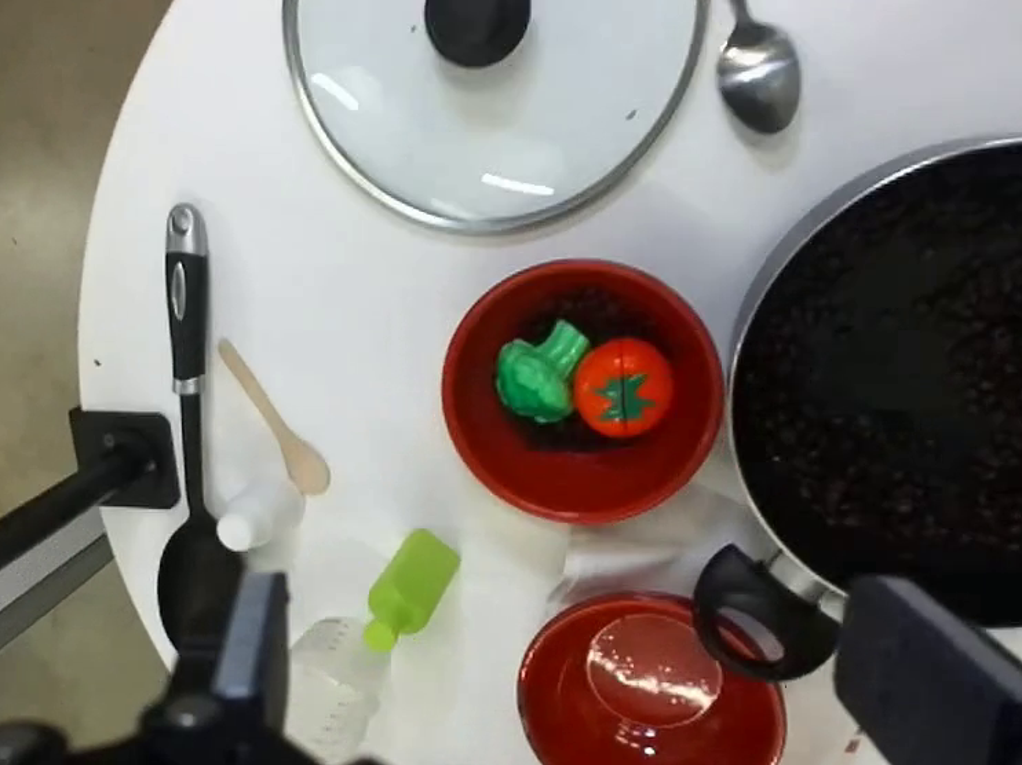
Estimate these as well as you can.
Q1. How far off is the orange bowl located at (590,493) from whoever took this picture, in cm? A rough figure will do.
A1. 63 cm

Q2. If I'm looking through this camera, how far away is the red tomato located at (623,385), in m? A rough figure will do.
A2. 0.59 m

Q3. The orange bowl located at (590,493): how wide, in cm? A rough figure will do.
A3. 17 cm

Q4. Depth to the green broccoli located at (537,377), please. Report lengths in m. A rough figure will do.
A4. 0.61 m

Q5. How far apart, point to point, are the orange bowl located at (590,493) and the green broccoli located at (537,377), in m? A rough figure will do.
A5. 0.08 m

